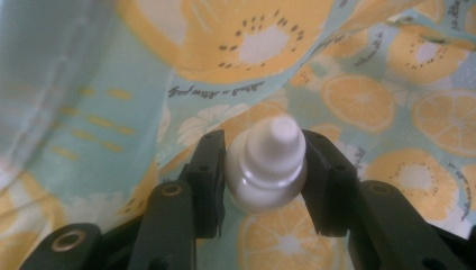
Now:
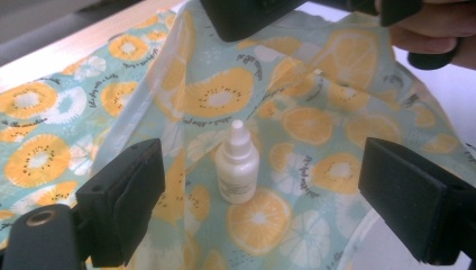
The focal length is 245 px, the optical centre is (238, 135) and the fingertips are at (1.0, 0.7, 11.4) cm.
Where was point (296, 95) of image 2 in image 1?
[342, 56]
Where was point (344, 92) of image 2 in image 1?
[413, 55]
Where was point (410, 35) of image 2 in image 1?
out of view
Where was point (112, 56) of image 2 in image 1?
out of view
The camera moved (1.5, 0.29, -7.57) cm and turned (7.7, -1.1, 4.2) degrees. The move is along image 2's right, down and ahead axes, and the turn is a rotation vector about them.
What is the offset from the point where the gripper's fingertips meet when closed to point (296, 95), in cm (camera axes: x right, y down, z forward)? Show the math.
Match in image 1: (342, 56)
Lens distortion: small
With the camera's turn undone = (342, 56) rotated by (-7.7, 1.1, -4.2) degrees = (339, 83)
Parallax in x = 339 - 296 = 43 px
Pixels from centre = 339 - 238 = 101 px
Depth = (focal length * move right - pixels from centre * move ahead) / parallax = (245 * 1.5 - 101 * (-7.57)) / 43 = (367.5 - (-764.57)) / 43 = 1132.07 / 43 = 26.3 cm
Right of the camera = (x - centre x) * depth / focal length = (296 - 238) * 26.3 / 245 = 6.2 cm
Down from the camera = (y - centre y) * depth / focal length = (95 - 135) * 26.3 / 245 = -4.3 cm
From the fingertips = (right, down, depth) - fingertips = (6.2, -4.3, 26.3) - (1.0, 0.7, 11.4) = (5.2, -5.0, 14.9) cm
Between the fingers? no
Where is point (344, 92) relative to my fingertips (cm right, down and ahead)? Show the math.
Match in image 1: (413, 55)
Lens distortion: small
With the camera's turn undone = (413, 55) rotated by (-7.7, 1.1, -4.2) degrees = (408, 77)
Parallax in x = 408 - 344 = 64 px
Pixels from centre = 408 - 238 = 170 px
Depth = (focal length * move right - pixels from centre * move ahead) / parallax = (245 * 1.5 - 170 * (-7.57)) / 64 = (367.5 - (-1286.9)) / 64 = 1654.4 / 64 = 25.9 cm
Right of the camera = (x - centre x) * depth / focal length = (344 - 238) * 25.9 / 245 = 11.2 cm
Down from the camera = (y - centre y) * depth / focal length = (92 - 135) * 25.9 / 245 = -4.5 cm
From the fingertips = (right, down, depth) - fingertips = (11.2, -4.5, 25.9) - (1.0, 0.7, 11.4) = (10.2, -5.2, 14.5) cm
Between the fingers? no
